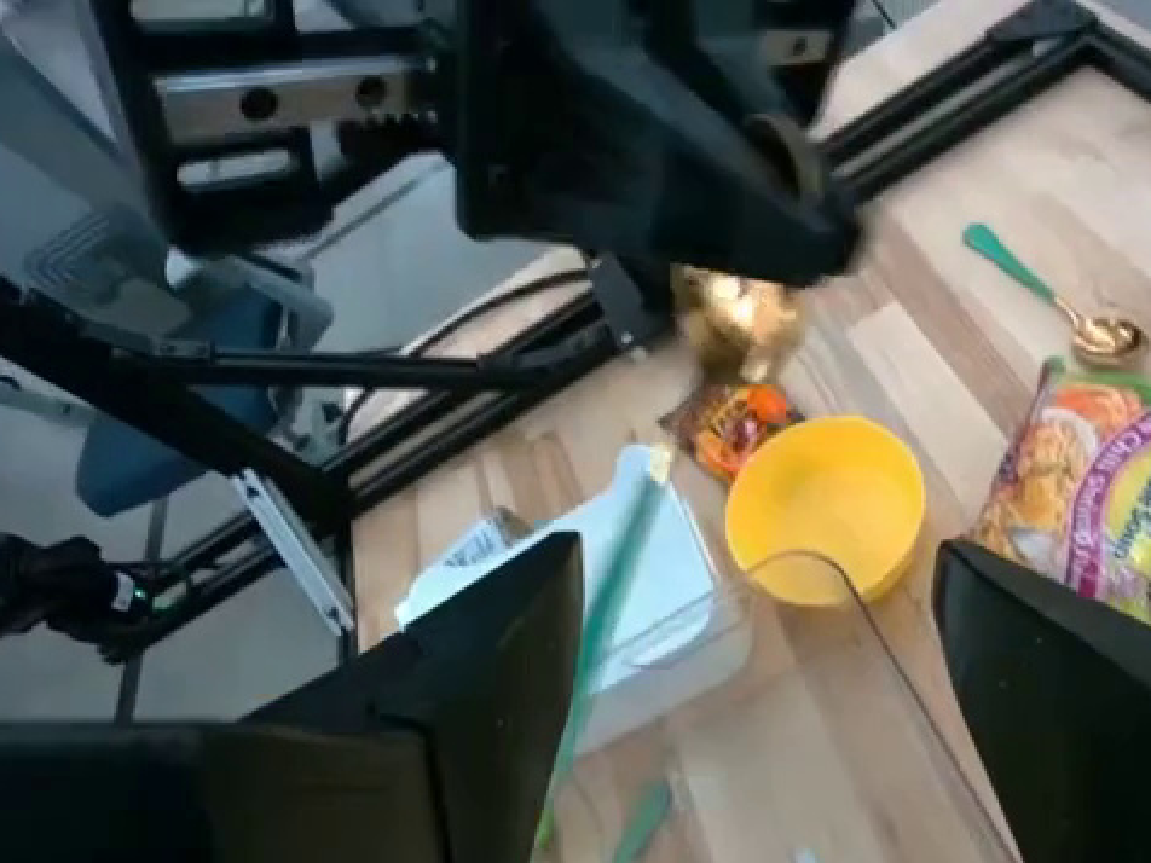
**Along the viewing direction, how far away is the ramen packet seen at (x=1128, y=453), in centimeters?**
Looking through the camera, the ramen packet seen at (x=1128, y=453) is about 40.0 cm away.

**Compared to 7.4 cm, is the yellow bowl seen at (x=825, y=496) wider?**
yes

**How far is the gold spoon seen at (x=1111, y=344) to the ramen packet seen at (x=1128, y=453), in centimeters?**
The 3D distance between the gold spoon seen at (x=1111, y=344) and the ramen packet seen at (x=1128, y=453) comes to 9.5 cm.

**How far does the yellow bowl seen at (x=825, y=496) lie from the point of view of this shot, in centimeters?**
The camera sees the yellow bowl seen at (x=825, y=496) at a depth of 49.1 cm.

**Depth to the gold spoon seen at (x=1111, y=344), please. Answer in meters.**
The camera sees the gold spoon seen at (x=1111, y=344) at a depth of 0.465 m.

